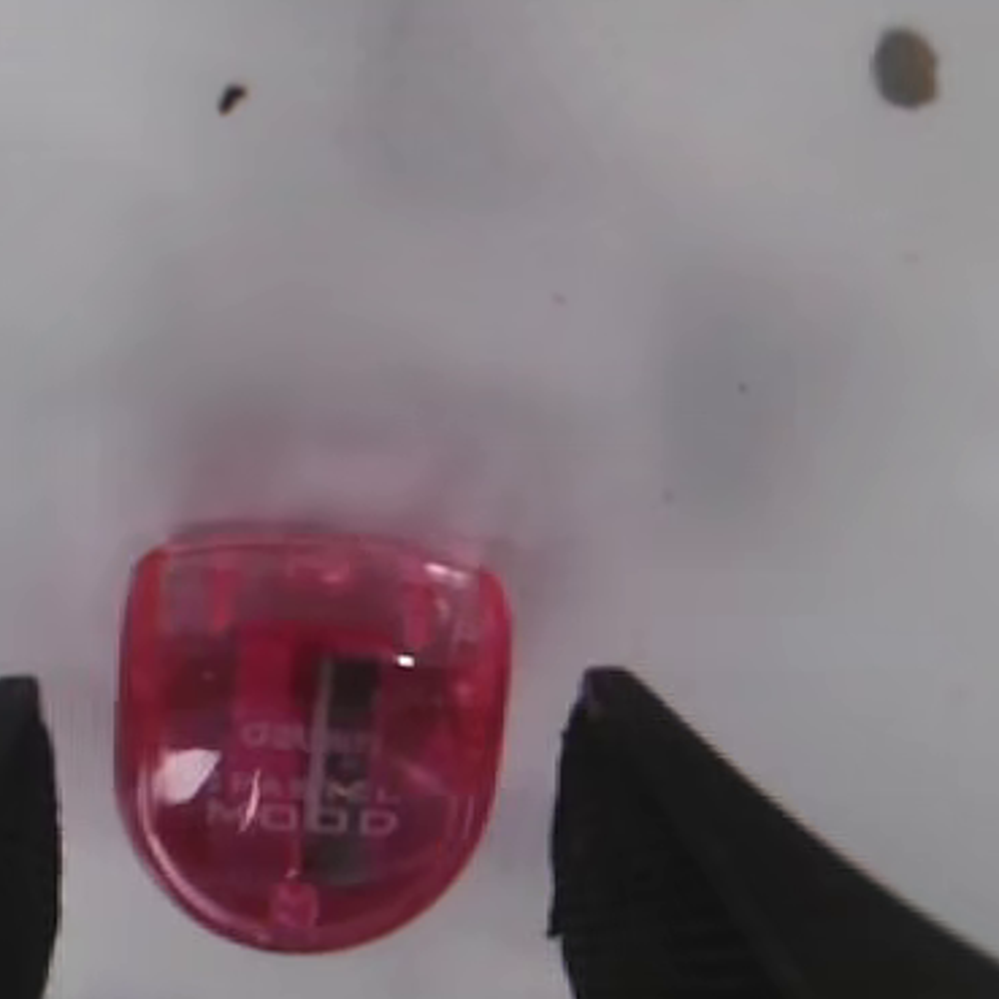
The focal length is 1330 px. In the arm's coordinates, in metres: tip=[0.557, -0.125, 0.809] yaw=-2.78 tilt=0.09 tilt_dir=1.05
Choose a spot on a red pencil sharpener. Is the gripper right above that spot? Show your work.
Red pencil sharpener: at (312, 735)
Where the gripper would land: (299, 711)
Error right in the image ≈ 0.002 m
Error up in the image ≈ -0.002 m
Image right, in the arm's axes = (cos(yaw), sin(yaw)) = (cos(-2.78), sin(-2.78)) = (-0.935, -0.354)
Image up, in the arm's axes = (-sin(yaw), cos(yaw)) = (0.354, -0.935)
Move = error right · image right + error up · image up = 0.002 · (-0.935, -0.354) + (-0.002) · (0.354, -0.935) = (-0.003, 0.001) m
Goal = tip + move = (0.557, -0.125) + (-0.003, 0.001) = (0.554, -0.124) m
Distance to move = √((-0.003)² + 0.001²) = 0.003 m
Lined up (within 0.02 m)? 0.003 < 0.02, so yes
